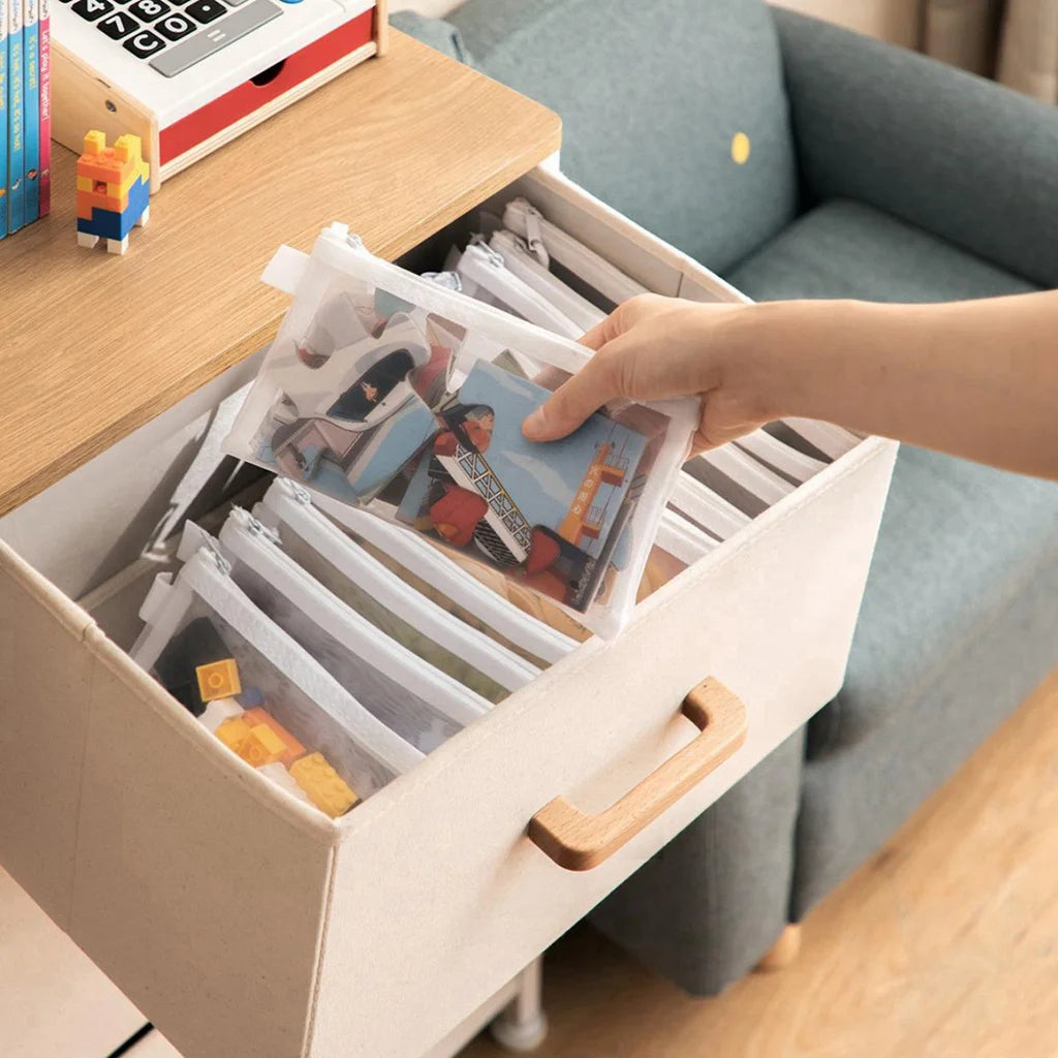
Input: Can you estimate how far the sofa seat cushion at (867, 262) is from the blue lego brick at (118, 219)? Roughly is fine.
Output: 3 ft
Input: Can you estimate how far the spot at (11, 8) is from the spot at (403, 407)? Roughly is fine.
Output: 1 ft
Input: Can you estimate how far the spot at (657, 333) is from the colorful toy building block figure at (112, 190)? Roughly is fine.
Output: 1 ft
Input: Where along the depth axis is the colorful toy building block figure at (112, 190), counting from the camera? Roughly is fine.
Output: 4 ft
